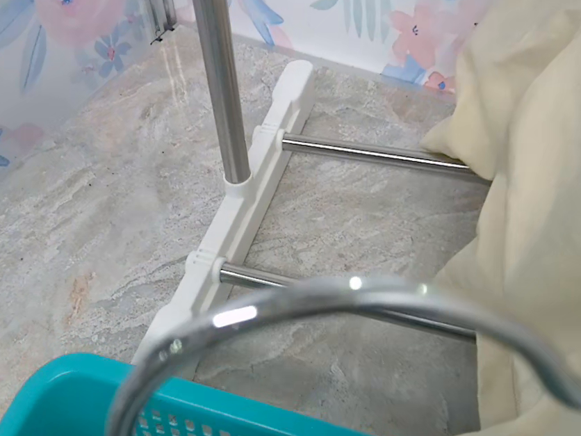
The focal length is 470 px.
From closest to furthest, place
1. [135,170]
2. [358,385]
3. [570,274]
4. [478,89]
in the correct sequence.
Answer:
[570,274]
[358,385]
[478,89]
[135,170]

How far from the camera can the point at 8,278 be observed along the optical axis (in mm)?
424

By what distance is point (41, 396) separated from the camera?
24.1cm

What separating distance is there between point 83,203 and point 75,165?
0.062 m

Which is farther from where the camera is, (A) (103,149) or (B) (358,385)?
(A) (103,149)

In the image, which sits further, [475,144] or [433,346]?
[475,144]

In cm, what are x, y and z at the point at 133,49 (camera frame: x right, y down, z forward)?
(-24.7, -23.9, 73.2)

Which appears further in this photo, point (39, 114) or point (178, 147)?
point (39, 114)

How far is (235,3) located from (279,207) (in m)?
0.342

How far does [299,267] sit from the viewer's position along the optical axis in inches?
16.67

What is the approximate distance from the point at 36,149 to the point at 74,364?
0.378 m

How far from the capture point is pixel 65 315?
1.289 feet

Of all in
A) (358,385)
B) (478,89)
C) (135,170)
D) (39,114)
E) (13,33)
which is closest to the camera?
(358,385)

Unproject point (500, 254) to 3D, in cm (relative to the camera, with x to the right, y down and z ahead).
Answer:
(12.6, 2.3, 30.1)

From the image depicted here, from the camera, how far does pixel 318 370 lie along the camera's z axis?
14.10 inches

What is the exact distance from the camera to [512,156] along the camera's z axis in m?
0.308

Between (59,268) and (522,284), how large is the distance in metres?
0.384

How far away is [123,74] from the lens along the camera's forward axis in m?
0.636

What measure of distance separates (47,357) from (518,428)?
345 millimetres

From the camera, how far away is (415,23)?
570mm

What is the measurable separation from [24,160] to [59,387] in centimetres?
37.3

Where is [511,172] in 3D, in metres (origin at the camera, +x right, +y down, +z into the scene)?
(0.132, -0.023, 0.304)

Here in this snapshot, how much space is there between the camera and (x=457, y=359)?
0.363m
